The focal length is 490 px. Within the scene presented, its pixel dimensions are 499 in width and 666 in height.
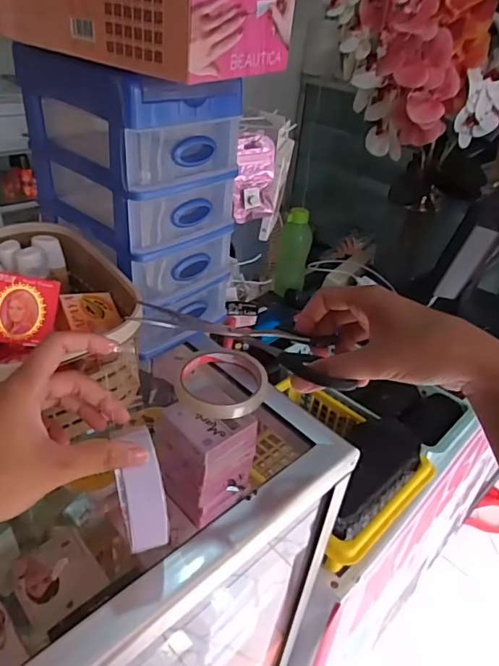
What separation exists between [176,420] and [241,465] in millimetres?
97

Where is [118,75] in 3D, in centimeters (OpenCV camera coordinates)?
(-9.8, -19.3, 36.6)

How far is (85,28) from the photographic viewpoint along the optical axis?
0.35 metres

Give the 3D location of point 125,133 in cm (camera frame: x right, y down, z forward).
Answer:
(-9.8, -15.7, 38.3)

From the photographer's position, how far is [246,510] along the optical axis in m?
0.38

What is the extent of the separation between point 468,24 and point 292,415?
0.76m

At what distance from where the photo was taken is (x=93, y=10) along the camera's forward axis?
0.34 meters

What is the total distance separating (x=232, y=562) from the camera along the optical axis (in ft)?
1.17

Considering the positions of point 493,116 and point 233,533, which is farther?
point 493,116

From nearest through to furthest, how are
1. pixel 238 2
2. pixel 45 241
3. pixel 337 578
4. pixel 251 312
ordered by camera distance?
pixel 238 2 < pixel 45 241 < pixel 337 578 < pixel 251 312

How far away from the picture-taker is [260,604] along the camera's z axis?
53.6 centimetres

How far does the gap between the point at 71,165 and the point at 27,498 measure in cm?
33.6

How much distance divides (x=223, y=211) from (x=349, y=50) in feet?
2.23

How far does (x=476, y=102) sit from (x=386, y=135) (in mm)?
173

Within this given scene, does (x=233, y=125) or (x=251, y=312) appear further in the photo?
(x=251, y=312)

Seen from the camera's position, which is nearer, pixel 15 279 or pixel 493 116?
pixel 15 279

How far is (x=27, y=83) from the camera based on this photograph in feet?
1.47

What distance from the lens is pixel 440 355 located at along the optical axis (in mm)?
281

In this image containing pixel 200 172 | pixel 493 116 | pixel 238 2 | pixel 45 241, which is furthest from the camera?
pixel 493 116

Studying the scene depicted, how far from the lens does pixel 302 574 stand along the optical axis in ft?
1.72

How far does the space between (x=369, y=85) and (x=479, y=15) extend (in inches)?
8.97

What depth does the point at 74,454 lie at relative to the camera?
27.8cm

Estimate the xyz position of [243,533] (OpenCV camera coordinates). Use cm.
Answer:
(-0.5, 15.2, 36.8)
